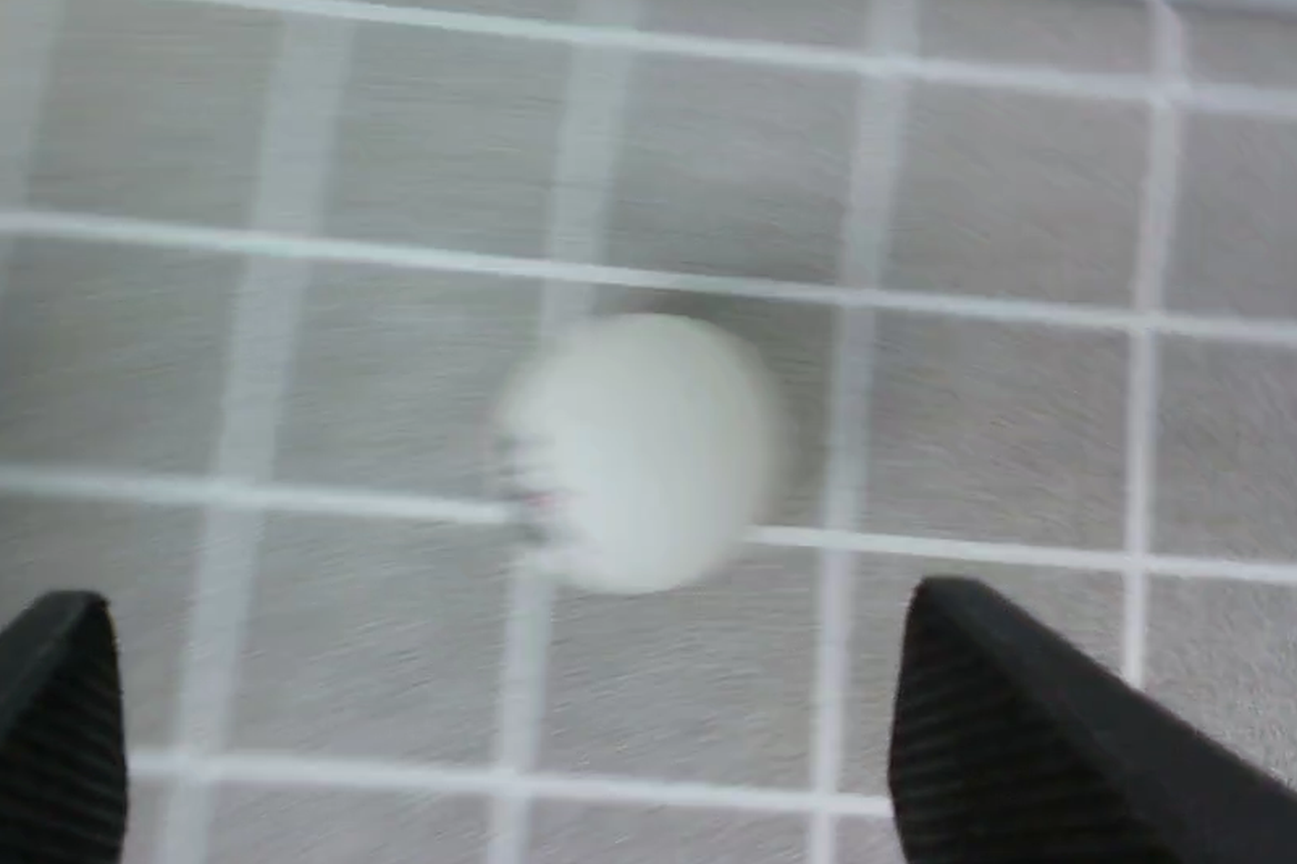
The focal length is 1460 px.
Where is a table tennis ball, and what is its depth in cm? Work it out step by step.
Position in the image: (640, 419)
Opposite edges: (522, 507), (781, 389)
Size in the image = sqrt((781 - 522)^2 + (507 - 389)^2) = 285 px
Physical size ≈ 4.5 cm
Distance from the camera = focal length * physical size / size in the image = 1460 * 4.5 / 285 = 23.1 cm
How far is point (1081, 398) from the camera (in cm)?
23.3
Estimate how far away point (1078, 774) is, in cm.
8.7
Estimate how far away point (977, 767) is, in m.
0.101
